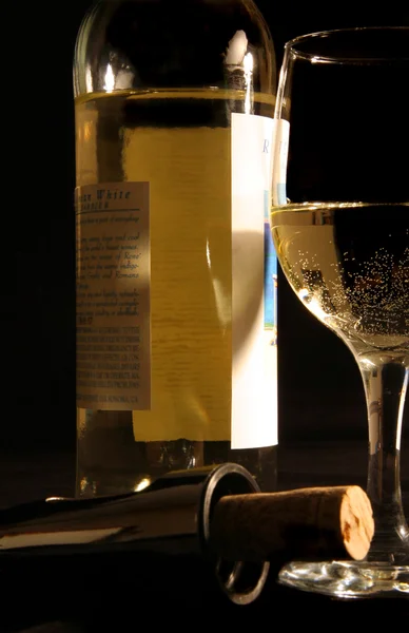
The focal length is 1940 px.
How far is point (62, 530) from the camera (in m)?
0.612
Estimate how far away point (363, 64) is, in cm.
65.5
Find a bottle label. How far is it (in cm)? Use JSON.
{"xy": [183, 285], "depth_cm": 73.5}
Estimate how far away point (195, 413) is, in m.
0.729
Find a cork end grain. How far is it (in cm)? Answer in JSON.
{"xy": [356, 522], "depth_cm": 57.9}
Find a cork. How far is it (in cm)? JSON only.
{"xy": [294, 525], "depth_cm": 57.6}
